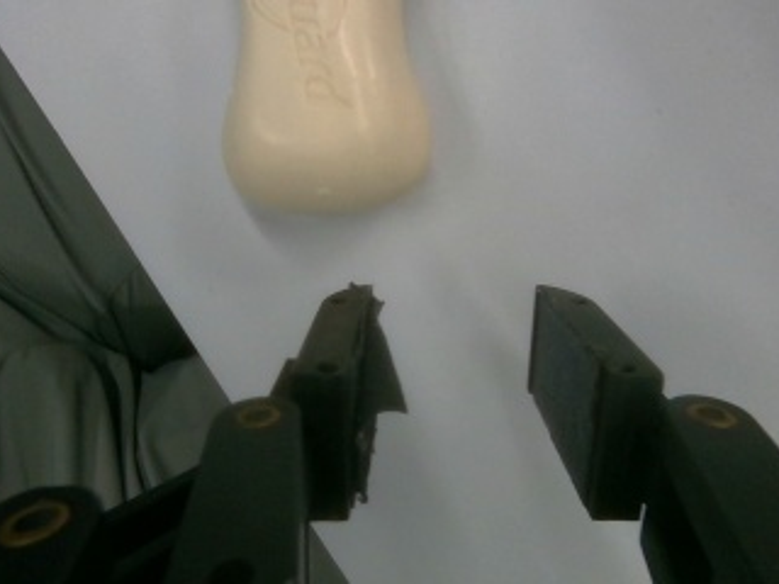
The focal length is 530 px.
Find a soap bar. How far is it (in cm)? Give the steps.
Pixel: (324, 125)
Edges: (230, 105), (424, 105)
Size in pixels = 424 − 230 = 194 px
Actual size ≈ 4.4 cm
Depth = focal length × actual size / size in pixels = 530 × 4.4 / 194 = 12.0 cm
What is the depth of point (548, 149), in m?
0.14
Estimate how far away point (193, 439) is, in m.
0.22
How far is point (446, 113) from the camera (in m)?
0.14
